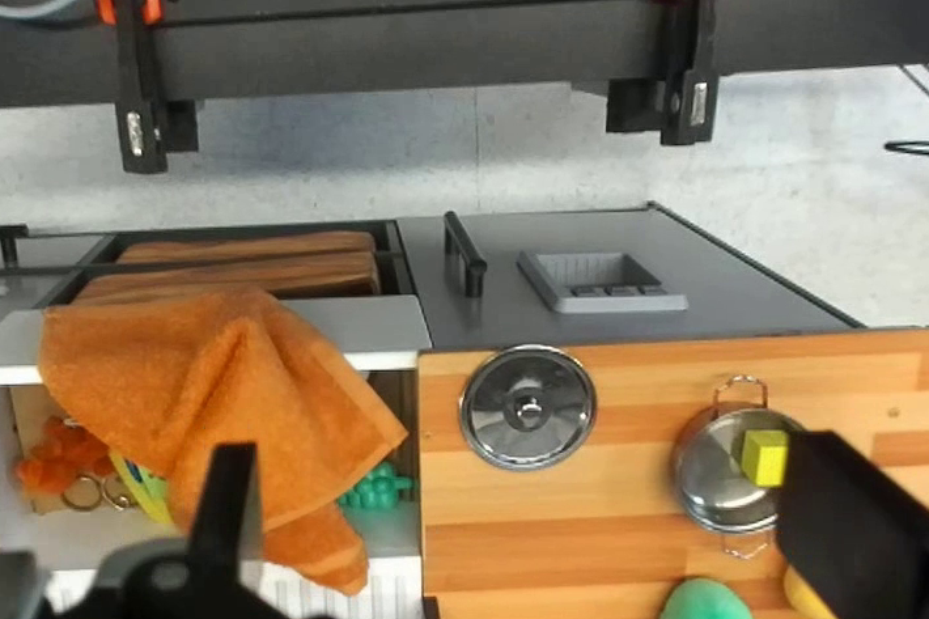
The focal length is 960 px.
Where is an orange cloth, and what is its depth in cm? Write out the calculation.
Pixel: (195, 372)
Edges: (169, 484), (318, 333)
Apparent size = sqrt((318 - 169)^2 + (484 - 333)^2) = 212 px
Physical size ≈ 15.0 cm
Distance from the camera = focal length * physical size / apparent size = 960 * 15.0 / 212 = 67.9 cm
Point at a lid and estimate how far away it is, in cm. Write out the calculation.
Pixel: (526, 405)
Edges: (480, 455), (574, 361)
Apparent size = sqrt((574 - 480)^2 + (455 - 361)^2) = 133 px
Physical size ≈ 10.0 cm
Distance from the camera = focal length * physical size / apparent size = 960 * 10.0 / 133 = 72.2 cm
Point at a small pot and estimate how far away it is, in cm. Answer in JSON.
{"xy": [730, 505], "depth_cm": 75.4}
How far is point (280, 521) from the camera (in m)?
0.680
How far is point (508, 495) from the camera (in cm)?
75.5
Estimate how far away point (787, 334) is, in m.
0.727
